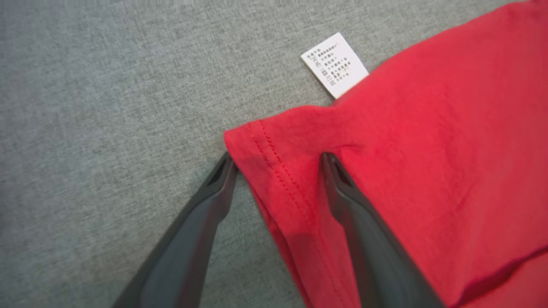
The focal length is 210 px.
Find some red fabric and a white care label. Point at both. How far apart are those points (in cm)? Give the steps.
Red fabric: at (434, 131), depth ≈ 11.4 cm
White care label: at (334, 63), depth ≈ 10.9 cm
Gap across the image ≈ 6.7 cm
Depth gap = 11.4 - 10.9 = 0.5 cm
Distance = √(gap across the image² + depth gap²) = √(6.7² + 0.5²) = 6.7 cm
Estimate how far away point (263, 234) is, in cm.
9.5
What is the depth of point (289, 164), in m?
0.102
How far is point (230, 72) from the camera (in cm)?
10.3
